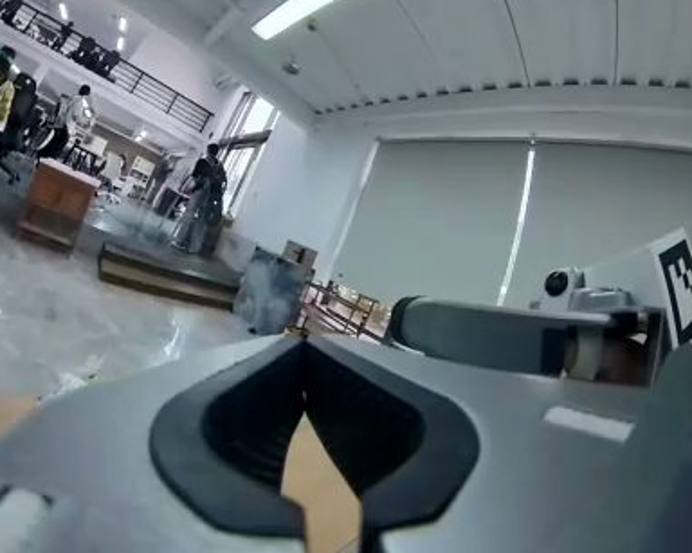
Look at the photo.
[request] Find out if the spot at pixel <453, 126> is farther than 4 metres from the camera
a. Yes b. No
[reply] b
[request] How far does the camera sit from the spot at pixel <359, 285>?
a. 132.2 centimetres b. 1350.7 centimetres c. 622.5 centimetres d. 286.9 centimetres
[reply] d
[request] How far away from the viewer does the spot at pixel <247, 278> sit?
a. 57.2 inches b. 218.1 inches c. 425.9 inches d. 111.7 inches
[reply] d
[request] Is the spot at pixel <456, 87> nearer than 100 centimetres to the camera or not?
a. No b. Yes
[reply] a
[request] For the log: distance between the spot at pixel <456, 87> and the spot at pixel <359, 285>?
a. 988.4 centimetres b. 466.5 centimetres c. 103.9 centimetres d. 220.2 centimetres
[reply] d
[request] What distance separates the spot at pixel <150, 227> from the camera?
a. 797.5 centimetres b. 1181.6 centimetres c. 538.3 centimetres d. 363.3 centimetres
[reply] d
